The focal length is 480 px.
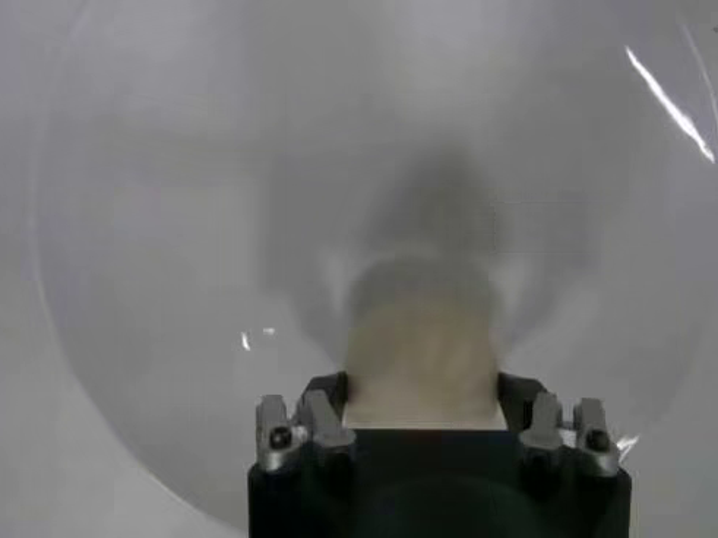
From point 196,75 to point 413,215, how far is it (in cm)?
11.7

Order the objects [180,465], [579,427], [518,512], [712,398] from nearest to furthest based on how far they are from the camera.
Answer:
[518,512] → [579,427] → [180,465] → [712,398]

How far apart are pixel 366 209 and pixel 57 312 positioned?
146mm

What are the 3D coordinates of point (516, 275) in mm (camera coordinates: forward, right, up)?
(239, 81, -3)

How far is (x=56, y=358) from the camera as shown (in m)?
0.24

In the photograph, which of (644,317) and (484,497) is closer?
(484,497)

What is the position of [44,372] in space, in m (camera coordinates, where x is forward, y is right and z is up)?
(0.243, -0.151, -0.050)

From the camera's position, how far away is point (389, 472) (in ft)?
0.46

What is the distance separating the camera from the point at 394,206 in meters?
0.23

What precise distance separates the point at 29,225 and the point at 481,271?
0.22m

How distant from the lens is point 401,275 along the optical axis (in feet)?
0.78

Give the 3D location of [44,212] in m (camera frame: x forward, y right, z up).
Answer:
(0.224, -0.139, 0.025)

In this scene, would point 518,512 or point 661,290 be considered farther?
point 661,290

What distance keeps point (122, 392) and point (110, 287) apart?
0.05 m

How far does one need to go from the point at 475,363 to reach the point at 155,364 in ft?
0.48

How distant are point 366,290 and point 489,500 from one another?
0.419 feet

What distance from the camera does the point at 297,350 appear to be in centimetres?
24.0

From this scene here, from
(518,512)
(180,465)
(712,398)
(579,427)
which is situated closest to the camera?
(518,512)

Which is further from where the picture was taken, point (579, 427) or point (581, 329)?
point (581, 329)

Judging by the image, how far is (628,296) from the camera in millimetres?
239

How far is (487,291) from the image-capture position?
239 millimetres

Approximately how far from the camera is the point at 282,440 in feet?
0.49

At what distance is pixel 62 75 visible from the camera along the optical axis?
21.2 cm
